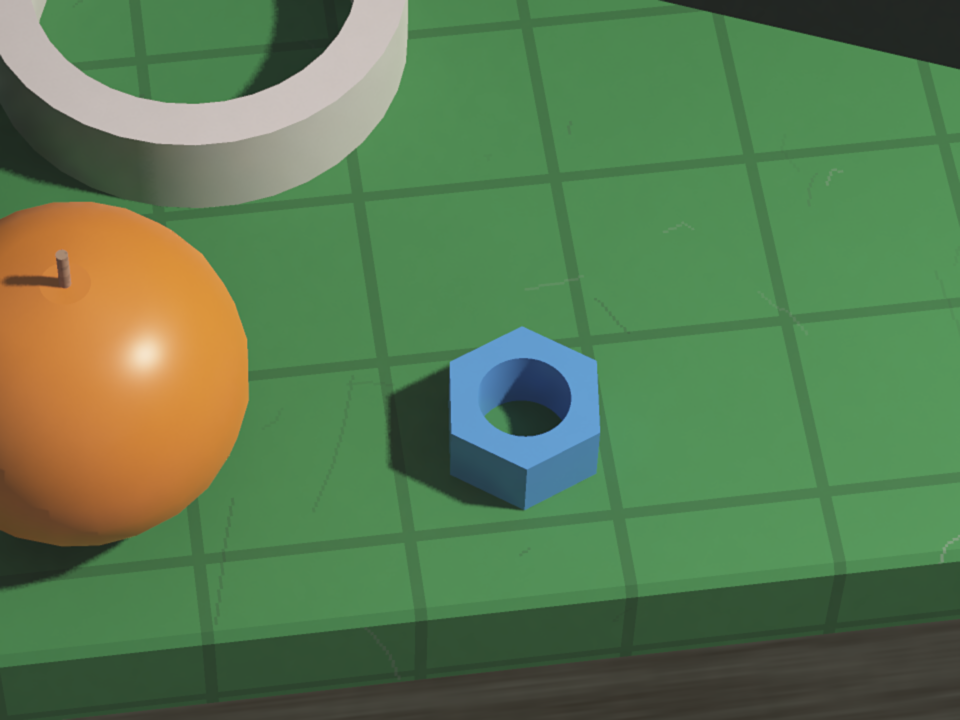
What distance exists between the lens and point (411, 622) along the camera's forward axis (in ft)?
2.660

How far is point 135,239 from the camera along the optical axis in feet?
2.575

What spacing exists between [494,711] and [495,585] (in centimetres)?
93.1

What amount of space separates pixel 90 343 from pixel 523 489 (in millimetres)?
106

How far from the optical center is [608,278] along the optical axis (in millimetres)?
859

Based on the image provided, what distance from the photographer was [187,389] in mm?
775

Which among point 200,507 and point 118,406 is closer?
point 118,406

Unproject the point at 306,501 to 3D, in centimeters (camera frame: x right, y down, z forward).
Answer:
(-3.8, 3.1, 82.4)

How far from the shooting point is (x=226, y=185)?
861 millimetres

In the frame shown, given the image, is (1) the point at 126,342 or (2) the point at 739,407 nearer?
(1) the point at 126,342

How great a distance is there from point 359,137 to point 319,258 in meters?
0.034

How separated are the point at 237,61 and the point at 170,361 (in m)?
0.138

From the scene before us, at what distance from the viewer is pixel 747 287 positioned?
859 millimetres

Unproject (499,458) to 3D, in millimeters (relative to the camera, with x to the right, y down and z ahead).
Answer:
(4, 21, 813)

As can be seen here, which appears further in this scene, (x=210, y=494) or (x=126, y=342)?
(x=210, y=494)

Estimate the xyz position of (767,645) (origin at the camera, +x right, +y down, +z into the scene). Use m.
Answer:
(0.134, 0.133, 1.760)

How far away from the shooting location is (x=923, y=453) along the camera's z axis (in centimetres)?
83.5

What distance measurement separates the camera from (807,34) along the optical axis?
90.0cm

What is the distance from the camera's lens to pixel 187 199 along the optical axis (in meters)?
0.865

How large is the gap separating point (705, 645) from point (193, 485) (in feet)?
0.411

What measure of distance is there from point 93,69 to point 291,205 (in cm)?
6.1
